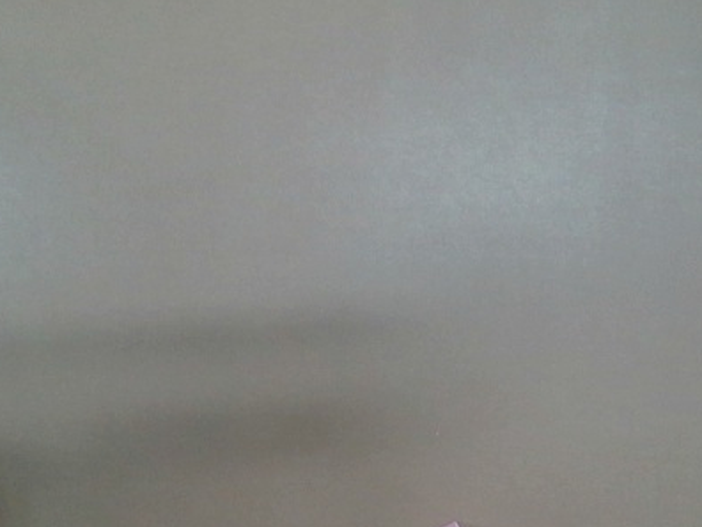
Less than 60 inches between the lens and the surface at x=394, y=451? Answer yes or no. Yes.
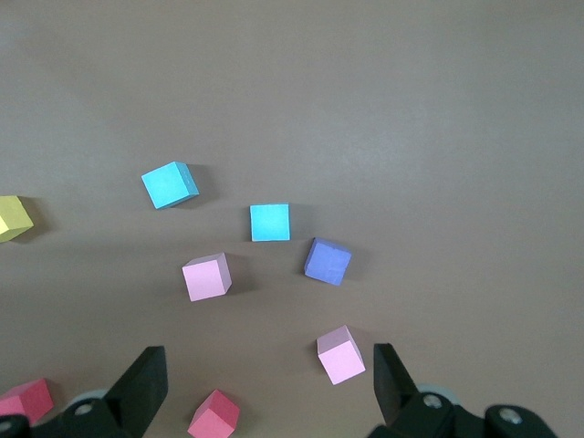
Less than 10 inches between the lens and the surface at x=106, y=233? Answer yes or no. No.
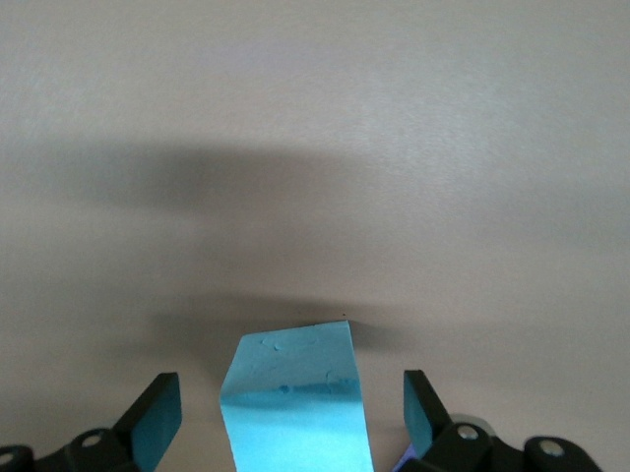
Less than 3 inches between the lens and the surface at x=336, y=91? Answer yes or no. No.
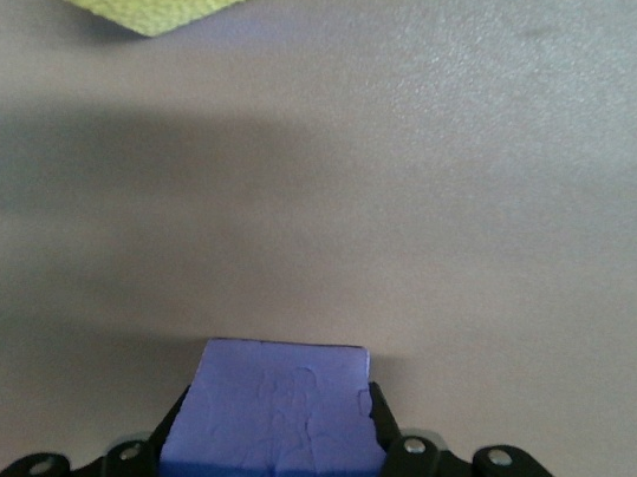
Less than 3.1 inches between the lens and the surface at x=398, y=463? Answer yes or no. No.
